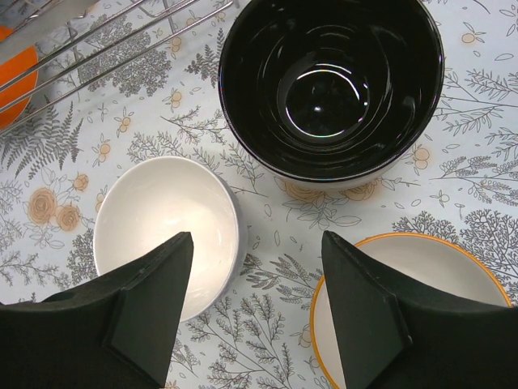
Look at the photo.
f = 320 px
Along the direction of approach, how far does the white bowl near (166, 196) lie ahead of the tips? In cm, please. 9.1 centimeters
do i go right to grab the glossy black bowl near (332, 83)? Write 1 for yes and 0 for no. 1
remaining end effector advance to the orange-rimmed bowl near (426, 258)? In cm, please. 1.7 centimeters
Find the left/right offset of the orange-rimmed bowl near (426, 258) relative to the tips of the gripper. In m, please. Right: 0.106 meters
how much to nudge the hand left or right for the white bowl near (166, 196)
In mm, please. Left: 77 millimeters
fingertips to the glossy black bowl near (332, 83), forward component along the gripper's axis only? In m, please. 0.104 meters
